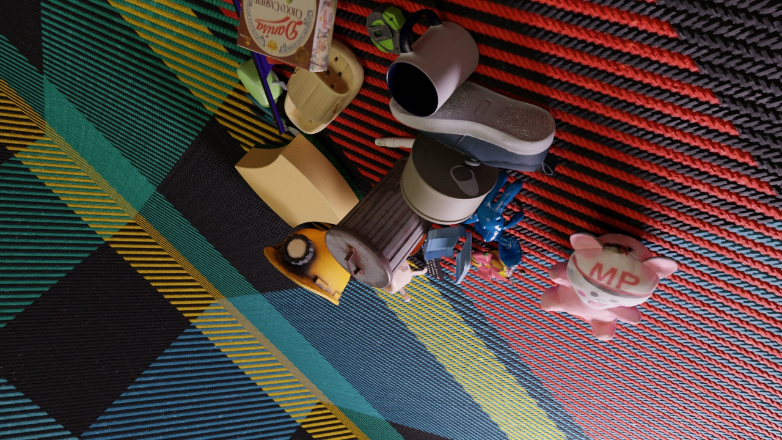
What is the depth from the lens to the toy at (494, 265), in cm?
99.1
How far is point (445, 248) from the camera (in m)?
0.936
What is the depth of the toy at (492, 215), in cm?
87.5
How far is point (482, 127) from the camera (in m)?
0.710
